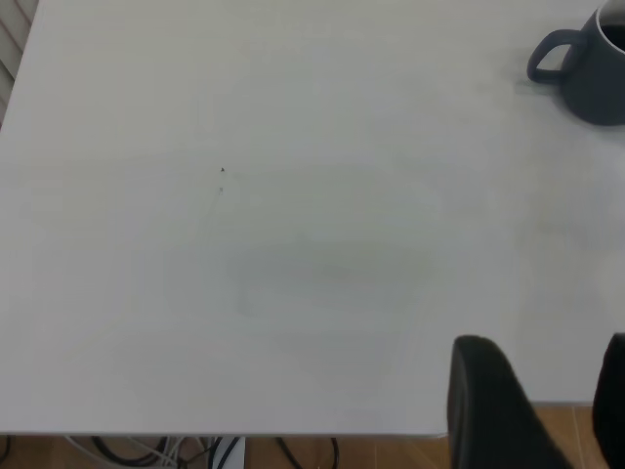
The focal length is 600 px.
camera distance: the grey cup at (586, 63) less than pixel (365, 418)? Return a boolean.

False

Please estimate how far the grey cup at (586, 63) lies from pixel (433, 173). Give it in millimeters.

My estimate is 157 millimeters.

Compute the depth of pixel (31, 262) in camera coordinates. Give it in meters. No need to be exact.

Pixel (31, 262) sits about 0.51 meters away.

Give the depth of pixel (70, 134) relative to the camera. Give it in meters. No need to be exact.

0.56 meters or so.

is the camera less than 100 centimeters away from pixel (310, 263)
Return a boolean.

True

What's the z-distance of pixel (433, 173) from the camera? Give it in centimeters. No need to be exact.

53 centimeters or so.

